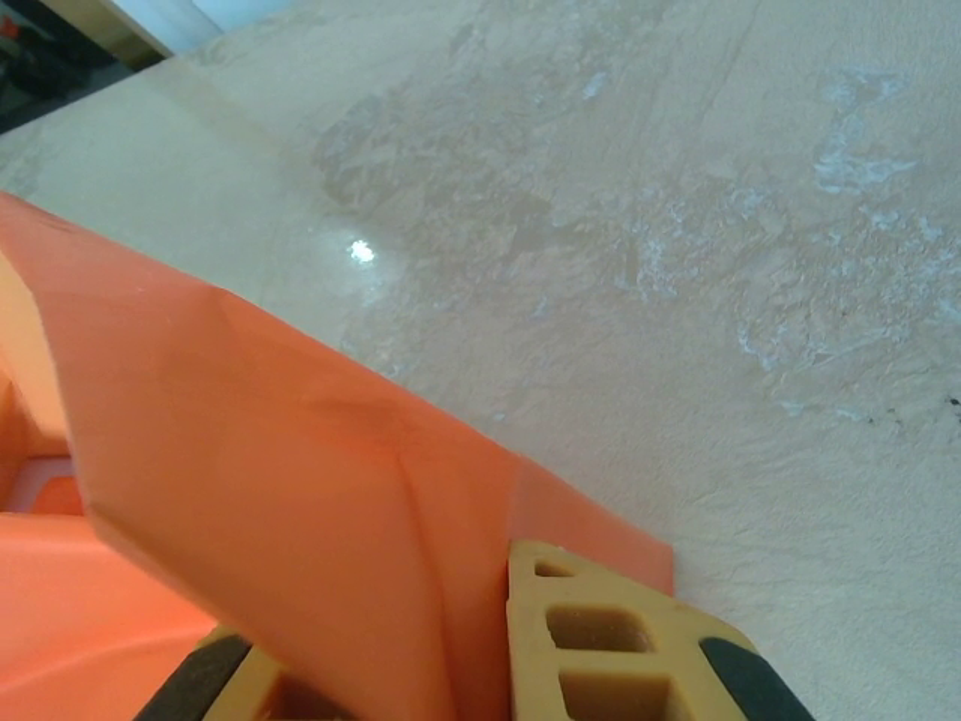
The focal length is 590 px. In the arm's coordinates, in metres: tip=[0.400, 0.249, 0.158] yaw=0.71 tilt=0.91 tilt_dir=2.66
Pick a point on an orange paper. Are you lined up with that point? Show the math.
Orange paper: pixel (335, 517)
Going straight down, the gripper lands at: (481, 570)
Error right in the image ≈ -0.002 m
Error up in the image ≈ 0.006 m
Image right, in the arm's axes = (cos(yaw), sin(yaw)) = (cos(0.71), sin(0.71)) = (0.758, 0.652)
Image up, in the arm's axes = (-sin(yaw), cos(yaw)) = (-0.652, 0.758)
Move = error right × image right + error up × image up = -0.002 × (0.758, 0.652) + 0.006 × (-0.652, 0.758) = (-0.005, 0.003) m
Goal = tip + move = (0.400, 0.249) + (-0.005, 0.003) = (0.395, 0.252) m
Distance to move = √((-0.005)² + 0.003²) = 0.006 m
Lined up (within 0.02 m)? 0.006 < 0.02, so yes
